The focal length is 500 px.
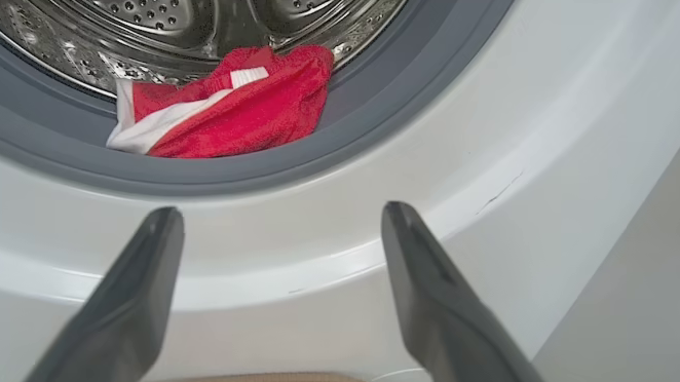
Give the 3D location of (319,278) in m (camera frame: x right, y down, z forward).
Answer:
(-0.013, 0.057, 0.328)

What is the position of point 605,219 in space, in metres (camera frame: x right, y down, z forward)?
(0.171, 0.018, 0.337)

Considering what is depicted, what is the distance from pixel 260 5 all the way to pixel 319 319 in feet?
1.231

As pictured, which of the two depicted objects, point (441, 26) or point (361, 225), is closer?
point (441, 26)

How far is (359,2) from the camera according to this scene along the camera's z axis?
0.575 meters

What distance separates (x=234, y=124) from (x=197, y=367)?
18.9 centimetres

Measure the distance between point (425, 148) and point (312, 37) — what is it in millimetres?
340

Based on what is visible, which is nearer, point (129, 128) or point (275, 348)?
point (129, 128)

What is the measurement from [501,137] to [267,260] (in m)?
0.161

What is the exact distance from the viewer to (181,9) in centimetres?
55.3

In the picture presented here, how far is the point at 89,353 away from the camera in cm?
6.8

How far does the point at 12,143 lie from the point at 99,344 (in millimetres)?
219

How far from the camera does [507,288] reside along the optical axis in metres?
0.365

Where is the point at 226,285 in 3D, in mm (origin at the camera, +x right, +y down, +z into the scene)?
(-73, 62, 324)

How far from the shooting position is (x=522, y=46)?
26.3 centimetres

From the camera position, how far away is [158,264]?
0.085 meters

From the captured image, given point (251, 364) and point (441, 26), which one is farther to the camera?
point (251, 364)

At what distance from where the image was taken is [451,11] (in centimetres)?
24.3

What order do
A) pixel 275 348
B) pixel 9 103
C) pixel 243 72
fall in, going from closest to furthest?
1. pixel 9 103
2. pixel 243 72
3. pixel 275 348

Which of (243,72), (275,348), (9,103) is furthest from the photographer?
(275,348)

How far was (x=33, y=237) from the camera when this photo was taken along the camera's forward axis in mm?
277

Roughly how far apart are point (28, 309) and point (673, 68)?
385 millimetres

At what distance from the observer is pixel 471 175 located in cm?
30.6
